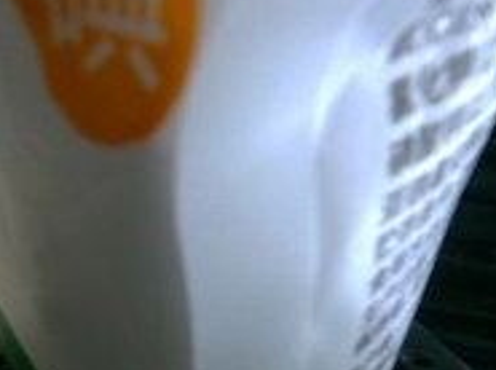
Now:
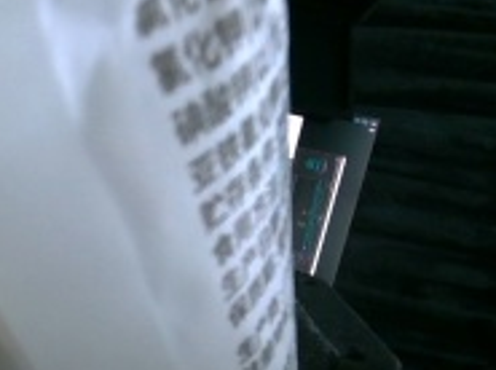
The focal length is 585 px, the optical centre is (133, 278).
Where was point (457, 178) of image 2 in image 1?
out of view
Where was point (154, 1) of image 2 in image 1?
moved
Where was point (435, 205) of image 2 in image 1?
out of view
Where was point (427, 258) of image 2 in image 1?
out of view
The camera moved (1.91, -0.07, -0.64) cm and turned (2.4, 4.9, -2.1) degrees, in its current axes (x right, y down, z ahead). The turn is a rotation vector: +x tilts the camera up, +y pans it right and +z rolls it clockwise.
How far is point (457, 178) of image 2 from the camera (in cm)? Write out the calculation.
Match in image 1: out of view, so can't triangulate
Depth ~ 217.8 cm
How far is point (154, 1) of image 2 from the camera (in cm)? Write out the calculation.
Match in image 1: it moved, so can't triangulate
Depth ~ 4.4 cm
